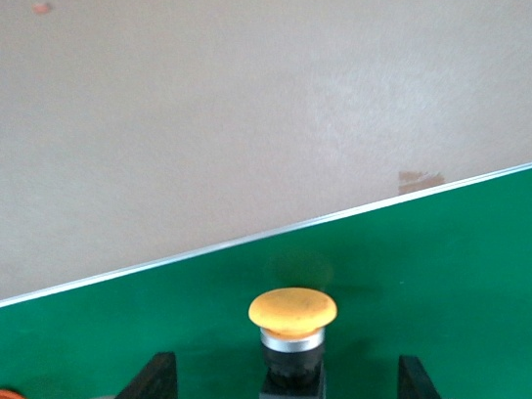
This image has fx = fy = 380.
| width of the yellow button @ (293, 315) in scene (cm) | 4 |
